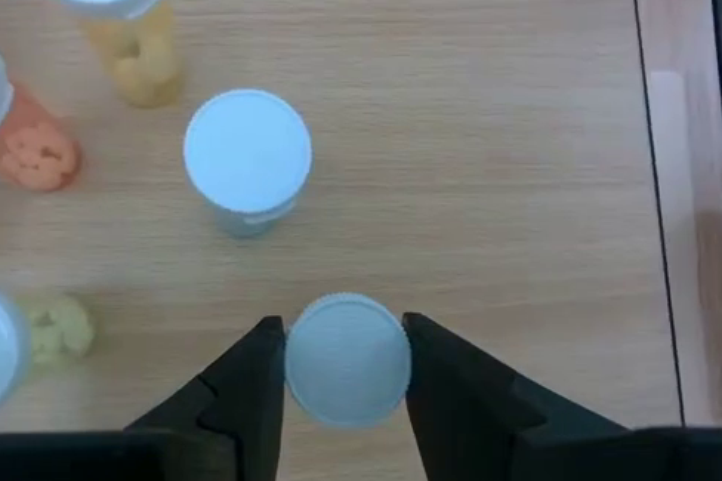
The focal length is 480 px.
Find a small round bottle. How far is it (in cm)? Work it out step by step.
Location: (346, 358)
Edge pixels: (347, 293), (347, 426)
Apparent size = 426 - 293 = 133 px
Actual size ≈ 2.6 cm
Depth = focal length × actual size / apparent size = 480 × 2.6 / 133 = 9.4 cm
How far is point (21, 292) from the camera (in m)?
0.14
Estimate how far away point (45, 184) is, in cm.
14.2
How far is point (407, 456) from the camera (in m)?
0.16
